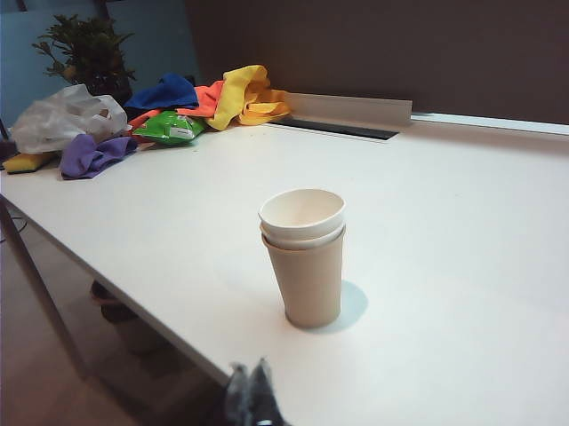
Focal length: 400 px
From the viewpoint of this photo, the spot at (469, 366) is 320 mm away.
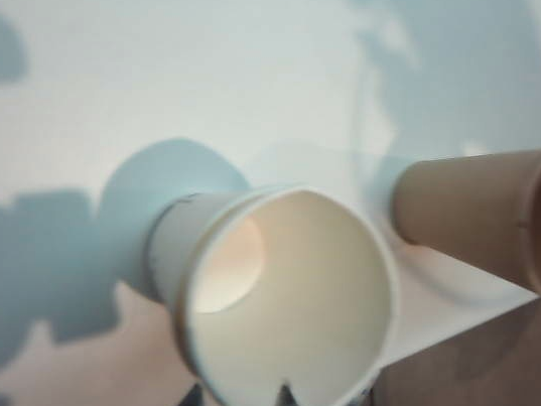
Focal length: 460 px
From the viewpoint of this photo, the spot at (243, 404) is 143 mm away.
